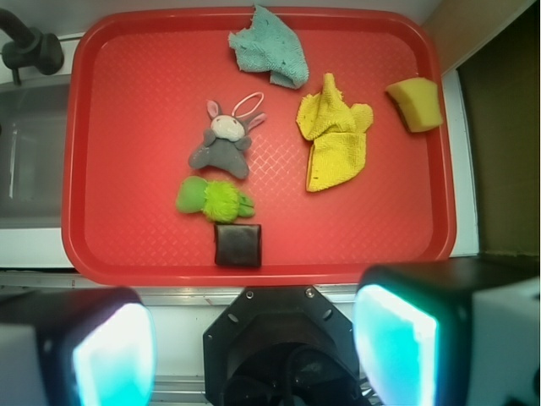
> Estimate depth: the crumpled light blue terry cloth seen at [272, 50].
26.8 centimeters.
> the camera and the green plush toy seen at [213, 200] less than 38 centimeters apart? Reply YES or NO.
YES.
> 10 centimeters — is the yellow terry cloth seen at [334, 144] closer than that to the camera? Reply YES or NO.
NO.
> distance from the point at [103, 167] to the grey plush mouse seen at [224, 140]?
13.2 centimeters.
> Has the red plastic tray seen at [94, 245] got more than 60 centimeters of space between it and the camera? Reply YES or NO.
NO.
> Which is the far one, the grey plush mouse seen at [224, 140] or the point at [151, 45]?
The point at [151, 45].
